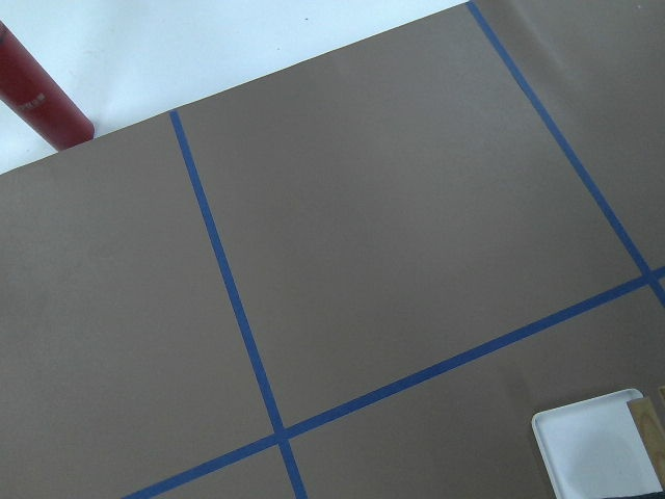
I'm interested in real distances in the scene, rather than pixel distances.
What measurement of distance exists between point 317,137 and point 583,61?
0.331 m

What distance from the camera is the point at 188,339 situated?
0.493 m

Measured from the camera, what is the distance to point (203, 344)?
490 millimetres

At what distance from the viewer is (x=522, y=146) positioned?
544 mm

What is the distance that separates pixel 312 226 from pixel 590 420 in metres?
0.329

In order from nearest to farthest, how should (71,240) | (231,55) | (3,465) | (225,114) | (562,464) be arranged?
(562,464)
(3,465)
(71,240)
(225,114)
(231,55)

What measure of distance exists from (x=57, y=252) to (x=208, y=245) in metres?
0.169

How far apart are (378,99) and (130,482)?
48.3cm

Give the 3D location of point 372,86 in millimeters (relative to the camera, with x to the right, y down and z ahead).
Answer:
(48, -199, 581)

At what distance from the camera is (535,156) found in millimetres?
539

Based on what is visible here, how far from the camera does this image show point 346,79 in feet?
1.924

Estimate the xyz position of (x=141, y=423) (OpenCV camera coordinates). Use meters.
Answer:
(-0.185, 0.166, 0.468)

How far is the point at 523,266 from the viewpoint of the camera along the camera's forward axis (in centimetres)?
49.9

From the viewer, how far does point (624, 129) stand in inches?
21.41

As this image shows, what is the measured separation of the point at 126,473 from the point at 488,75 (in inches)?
22.83

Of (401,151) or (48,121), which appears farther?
(48,121)

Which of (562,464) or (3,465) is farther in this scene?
(3,465)

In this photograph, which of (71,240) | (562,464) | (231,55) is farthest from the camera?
(231,55)

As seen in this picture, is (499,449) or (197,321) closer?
(499,449)

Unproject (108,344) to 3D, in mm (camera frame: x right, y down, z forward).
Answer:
(-230, 95, 496)

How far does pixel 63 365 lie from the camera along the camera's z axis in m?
0.491

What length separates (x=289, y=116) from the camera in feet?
1.883

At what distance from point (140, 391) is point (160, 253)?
0.475 ft
